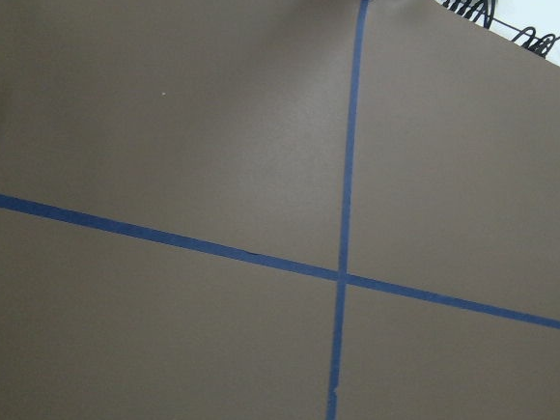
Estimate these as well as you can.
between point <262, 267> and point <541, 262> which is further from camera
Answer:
Point <541, 262>.
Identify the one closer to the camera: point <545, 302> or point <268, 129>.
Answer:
Point <268, 129>.
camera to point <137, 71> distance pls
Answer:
41.2 centimetres.
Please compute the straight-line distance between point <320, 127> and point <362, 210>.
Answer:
10.3 centimetres.
